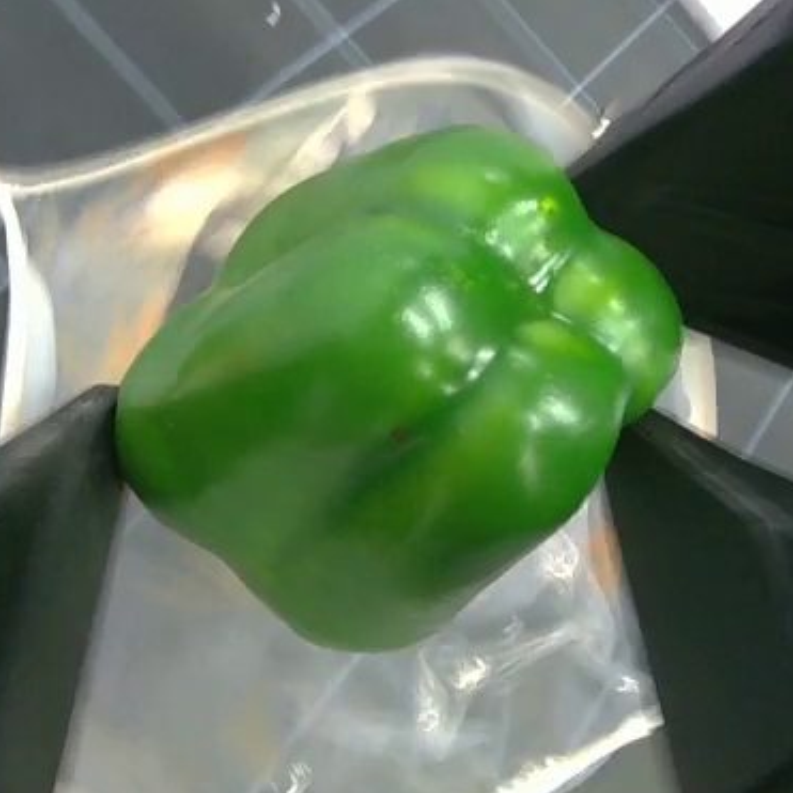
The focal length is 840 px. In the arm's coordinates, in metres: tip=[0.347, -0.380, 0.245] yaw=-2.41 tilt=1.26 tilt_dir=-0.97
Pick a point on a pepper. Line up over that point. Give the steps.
Pepper: at (398, 387)
Where the gripper would land: (365, 410)
Error right in the image ~ -0.014 m (as if seen from straight overhead; perspective puts the point's pixel right of the landing spot)
Error up in the image ~ -0.009 m (as if seen from straight overhead; perspective puts the point's pixel above the landing spot)
Image right, in the arm's axes = (cos(yaw), sin(yaw)) = (cos(-2.41), sin(-2.41)) = (-0.744, -0.668)
Image up, in the arm's axes = (-sin(yaw), cos(yaw)) = (0.668, -0.744)
Move = error right * image right + error up * image up = -0.014 * (-0.744, -0.668) + (-0.009) * (0.668, -0.744) = (0.004, 0.016) m
Goal = tip + move = (0.347, -0.380) + (0.004, 0.016) = (0.351, -0.364) m
Length of the move = sqrt(0.004**2 + 0.016**2) = 0.016 m
Already lined up (within 0.02 m)? 0.016 < 0.02, so yes
